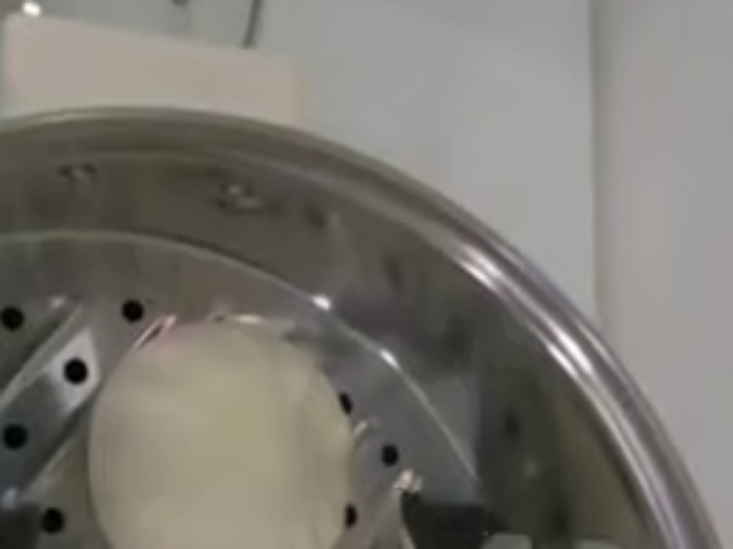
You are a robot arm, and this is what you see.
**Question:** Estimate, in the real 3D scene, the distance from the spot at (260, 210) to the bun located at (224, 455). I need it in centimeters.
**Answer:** About 6.6 centimeters, straight-line.

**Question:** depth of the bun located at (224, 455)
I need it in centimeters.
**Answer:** I'd say 24.0 centimeters.

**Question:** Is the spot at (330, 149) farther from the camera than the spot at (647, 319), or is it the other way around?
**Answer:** The spot at (647, 319) is farther.

